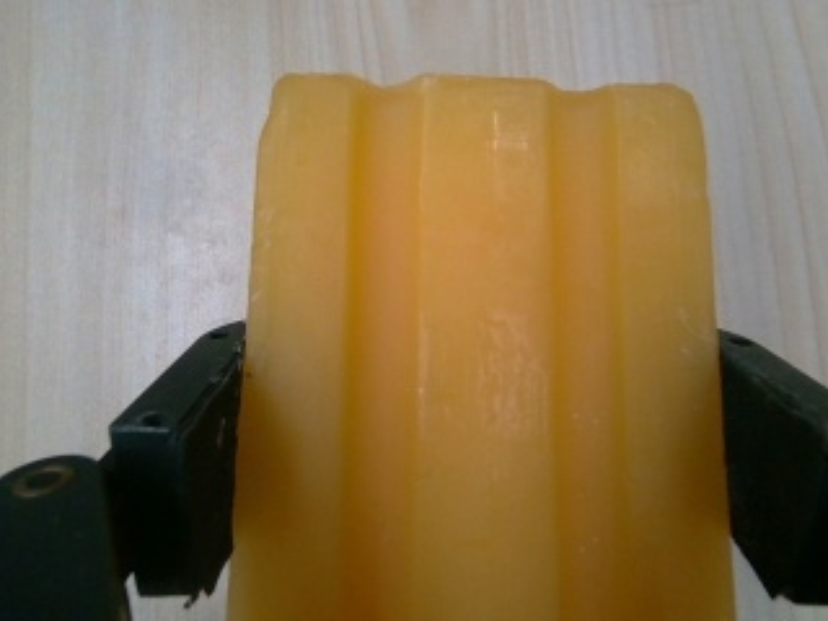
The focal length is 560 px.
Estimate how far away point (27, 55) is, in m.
0.190
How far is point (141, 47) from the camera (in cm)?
19.0
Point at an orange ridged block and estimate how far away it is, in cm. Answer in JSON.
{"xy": [485, 477], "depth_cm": 7.3}
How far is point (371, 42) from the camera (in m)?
0.189
